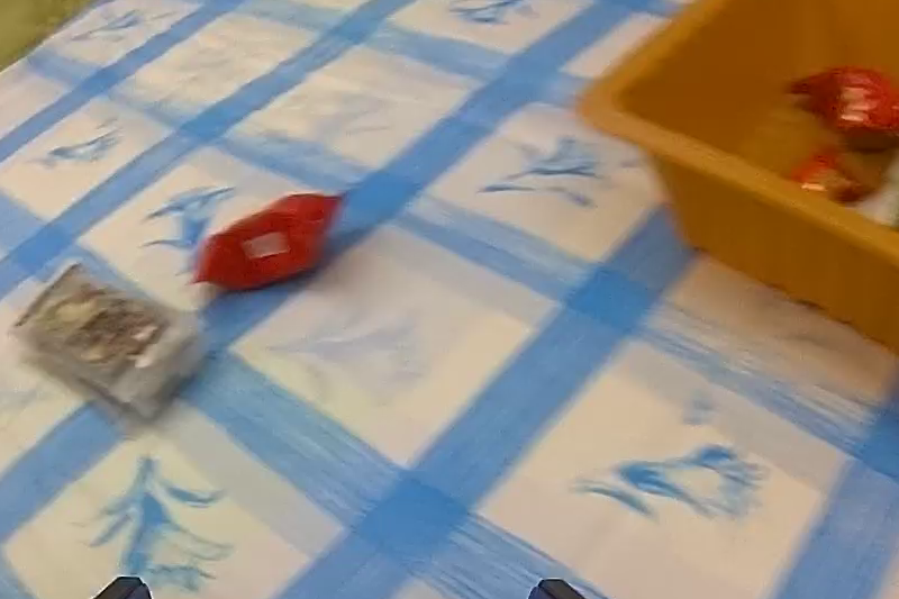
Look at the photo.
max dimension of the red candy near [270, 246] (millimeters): 57
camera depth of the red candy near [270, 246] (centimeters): 32.0
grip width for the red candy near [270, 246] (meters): 0.028
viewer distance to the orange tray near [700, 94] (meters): 0.296
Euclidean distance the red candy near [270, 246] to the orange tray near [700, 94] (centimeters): 18.1
